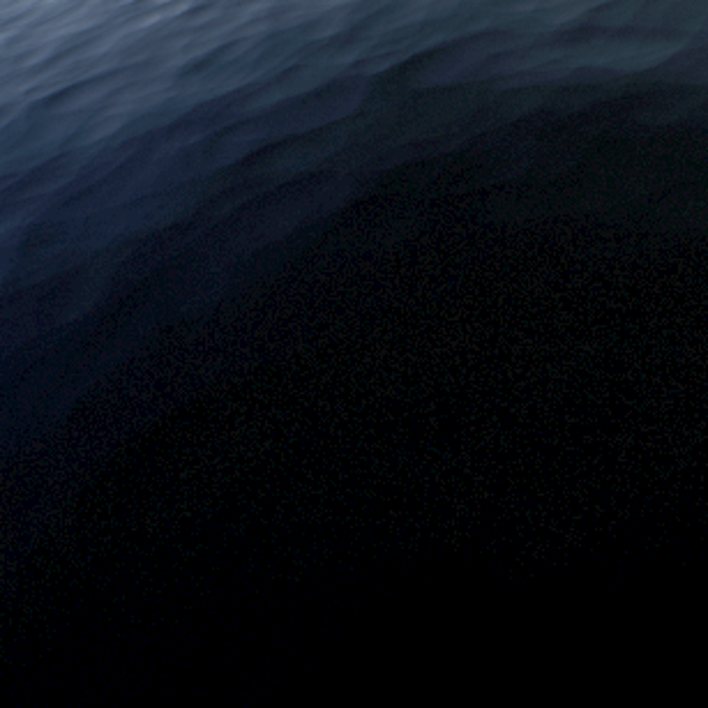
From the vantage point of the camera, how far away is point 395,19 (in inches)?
1413

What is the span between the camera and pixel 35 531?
19827 mm

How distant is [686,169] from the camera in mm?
20697

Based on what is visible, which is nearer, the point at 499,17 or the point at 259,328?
the point at 259,328

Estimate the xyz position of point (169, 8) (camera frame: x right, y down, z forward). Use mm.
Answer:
(-11482, -22091, 47705)

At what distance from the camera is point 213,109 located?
3419 centimetres

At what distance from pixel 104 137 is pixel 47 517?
21.2 m

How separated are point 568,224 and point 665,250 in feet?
10.3

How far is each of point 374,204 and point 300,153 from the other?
18.5 ft

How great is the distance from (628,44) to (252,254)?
55.4 feet

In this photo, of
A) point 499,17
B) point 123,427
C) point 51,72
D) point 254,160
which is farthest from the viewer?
point 51,72

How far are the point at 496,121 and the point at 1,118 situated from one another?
91.2 ft

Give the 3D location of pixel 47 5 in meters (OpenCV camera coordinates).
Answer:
(-21.74, -25.46, 56.14)

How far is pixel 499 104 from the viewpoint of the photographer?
1057 inches

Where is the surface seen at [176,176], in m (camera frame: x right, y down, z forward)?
(-6.83, -7.20, 30.70)

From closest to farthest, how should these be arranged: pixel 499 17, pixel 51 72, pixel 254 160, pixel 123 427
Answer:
pixel 123 427
pixel 254 160
pixel 499 17
pixel 51 72

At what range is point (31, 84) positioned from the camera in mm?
44053

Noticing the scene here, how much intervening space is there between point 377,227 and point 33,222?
15.1 m

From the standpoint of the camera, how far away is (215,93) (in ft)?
116

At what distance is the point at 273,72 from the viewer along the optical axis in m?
35.4

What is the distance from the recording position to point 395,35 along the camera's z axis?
3444 centimetres
